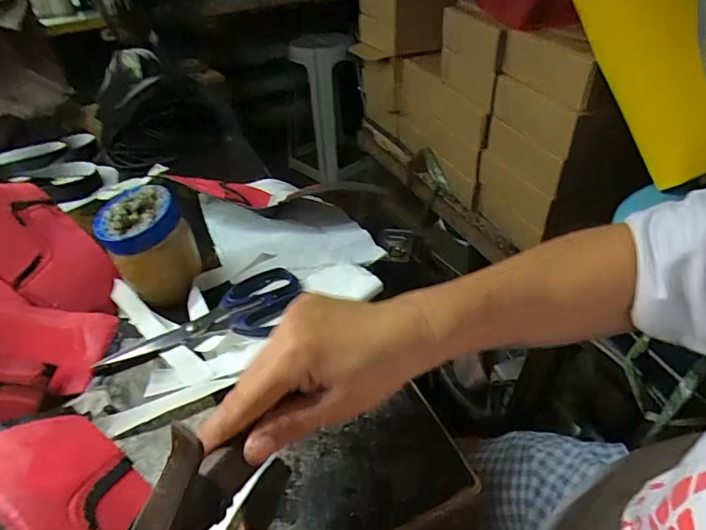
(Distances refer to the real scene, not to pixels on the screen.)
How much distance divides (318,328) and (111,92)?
2.706 feet

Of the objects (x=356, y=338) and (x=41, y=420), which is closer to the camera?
(x=356, y=338)

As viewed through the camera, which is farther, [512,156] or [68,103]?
[68,103]

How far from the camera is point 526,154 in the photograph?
3.091 feet

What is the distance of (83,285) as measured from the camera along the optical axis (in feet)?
1.452

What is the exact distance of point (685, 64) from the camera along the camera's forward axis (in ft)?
2.199

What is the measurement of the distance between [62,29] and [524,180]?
2.253 m

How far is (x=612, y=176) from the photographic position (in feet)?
2.558

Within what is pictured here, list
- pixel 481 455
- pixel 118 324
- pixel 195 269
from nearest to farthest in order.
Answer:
pixel 118 324 < pixel 195 269 < pixel 481 455

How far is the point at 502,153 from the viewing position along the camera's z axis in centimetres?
91.5

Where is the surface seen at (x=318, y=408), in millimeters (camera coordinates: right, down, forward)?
(-19, 77, 248)

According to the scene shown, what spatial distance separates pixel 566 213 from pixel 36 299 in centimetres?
77.2

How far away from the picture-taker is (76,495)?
26.3 cm

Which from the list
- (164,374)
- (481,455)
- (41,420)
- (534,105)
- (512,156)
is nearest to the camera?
(41,420)

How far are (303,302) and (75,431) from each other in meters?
0.169

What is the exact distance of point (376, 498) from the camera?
0.301 m

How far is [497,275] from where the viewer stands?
311 mm

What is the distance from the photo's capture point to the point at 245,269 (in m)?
0.509

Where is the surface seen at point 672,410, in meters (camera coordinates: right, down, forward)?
(0.321, 0.146, 0.462)

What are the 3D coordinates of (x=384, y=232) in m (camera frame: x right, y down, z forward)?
(0.096, -0.098, 1.381)

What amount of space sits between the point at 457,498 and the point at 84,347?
0.317 metres

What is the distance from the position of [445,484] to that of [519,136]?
761 mm
